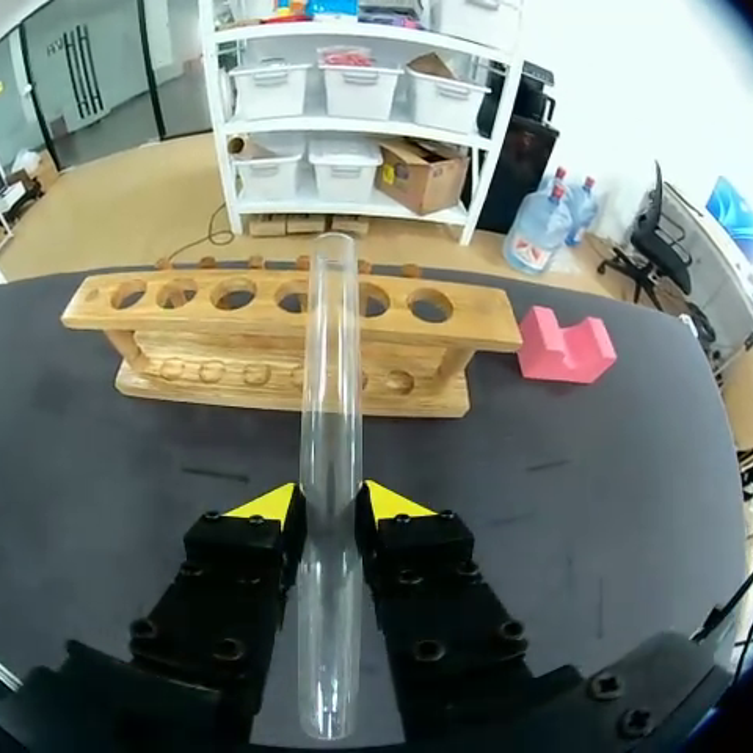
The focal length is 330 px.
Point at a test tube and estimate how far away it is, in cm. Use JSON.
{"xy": [328, 584], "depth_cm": 9.1}
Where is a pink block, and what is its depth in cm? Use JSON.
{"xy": [576, 353], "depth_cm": 21.7}
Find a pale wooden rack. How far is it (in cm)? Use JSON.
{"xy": [193, 352], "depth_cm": 20.6}
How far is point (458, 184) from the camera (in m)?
1.300
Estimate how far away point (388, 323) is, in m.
0.135
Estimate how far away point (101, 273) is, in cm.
26.4
